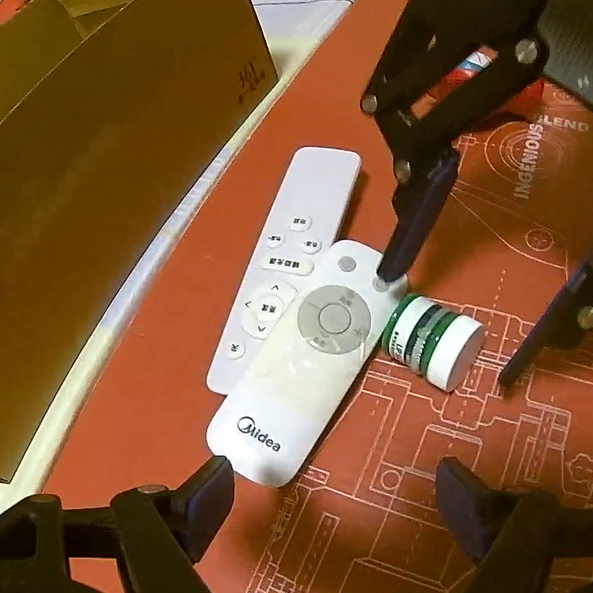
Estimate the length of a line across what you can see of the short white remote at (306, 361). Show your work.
Physical size ≈ 4.1 cm
Edge pixels: (268, 337), (349, 389)
Size in pixels = √((349 − 268)² + (389 − 337)²) = 96 px
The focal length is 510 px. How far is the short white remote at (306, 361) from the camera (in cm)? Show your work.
Depth = focal length × physical size ÷ size in pixels = 510 × 4.1 ÷ 96 = 21.8 cm
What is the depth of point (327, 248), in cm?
24.4
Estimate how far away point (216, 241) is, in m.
0.284
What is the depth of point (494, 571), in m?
0.069
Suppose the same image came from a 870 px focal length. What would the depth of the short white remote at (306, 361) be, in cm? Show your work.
Depth = focal length × physical size ÷ size in pixels = 870 × 4.1 ÷ 96 = 37.2 cm
